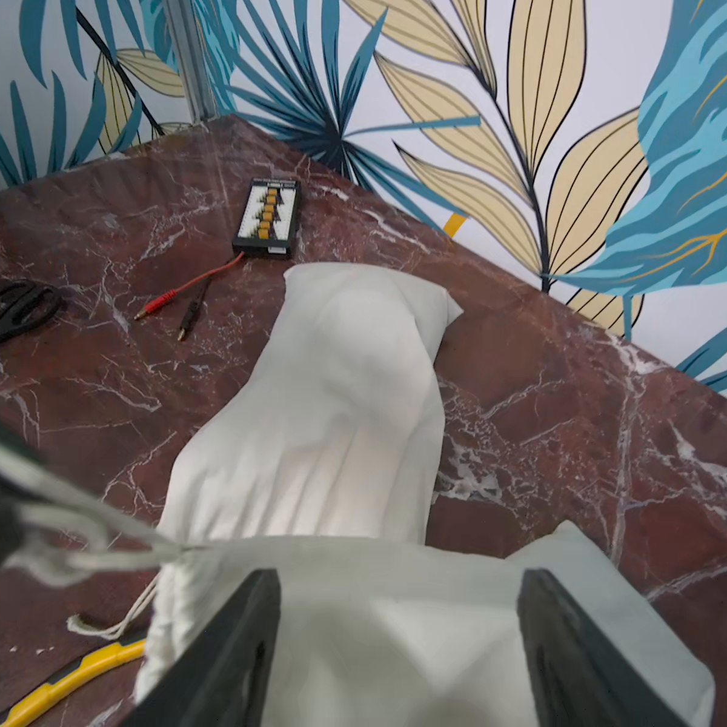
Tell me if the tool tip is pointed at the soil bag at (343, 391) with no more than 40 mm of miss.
No.
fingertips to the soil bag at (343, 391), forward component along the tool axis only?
Looks like 192 mm.
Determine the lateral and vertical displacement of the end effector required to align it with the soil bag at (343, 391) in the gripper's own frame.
Go 42 mm left and 64 mm down.
